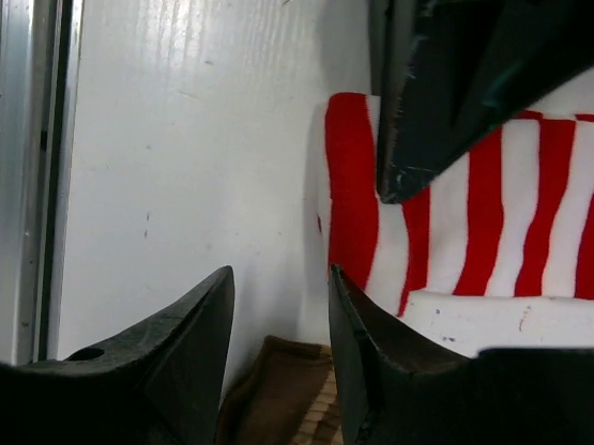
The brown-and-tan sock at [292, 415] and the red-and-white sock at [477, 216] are five inches apart.
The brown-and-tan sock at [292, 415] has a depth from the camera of eight inches.
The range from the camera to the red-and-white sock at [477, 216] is seven inches.
